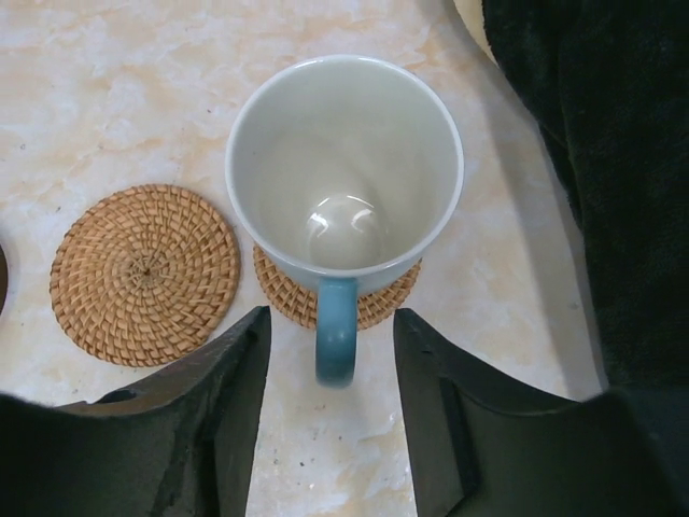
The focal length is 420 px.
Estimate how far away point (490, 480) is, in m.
0.061
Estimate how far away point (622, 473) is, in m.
0.037
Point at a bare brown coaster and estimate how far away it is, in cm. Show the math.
Location: (144, 274)
Edge pixels: (86, 349), (204, 200)
Size in the image = √((204 − 86)² + (349 − 200)²) = 190 px
Actual size ≈ 10.5 cm
Distance = focal length × actual size ÷ size in the image = 420 × 10.5 ÷ 190 = 23.2 cm
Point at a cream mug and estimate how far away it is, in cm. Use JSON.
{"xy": [346, 158], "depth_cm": 20.7}
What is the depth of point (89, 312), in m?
0.233
